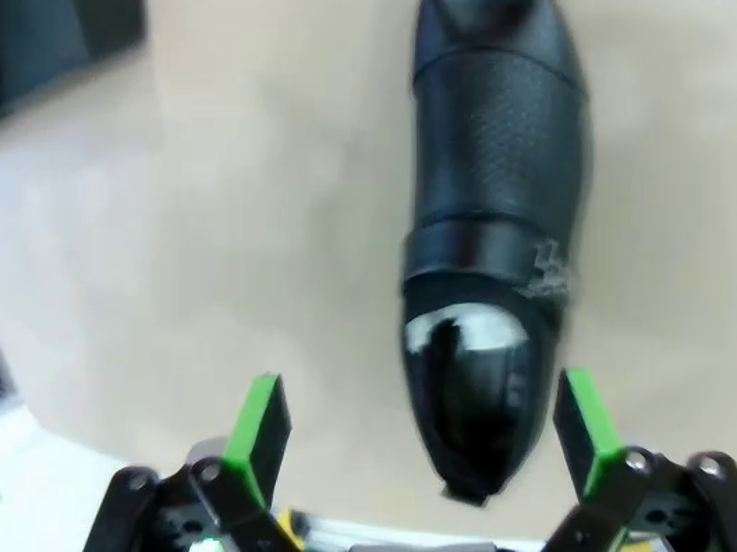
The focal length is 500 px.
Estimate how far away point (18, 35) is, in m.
0.267
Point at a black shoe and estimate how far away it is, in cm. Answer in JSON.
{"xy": [500, 89], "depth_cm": 21.1}
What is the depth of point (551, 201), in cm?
21.2
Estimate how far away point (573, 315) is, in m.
0.282
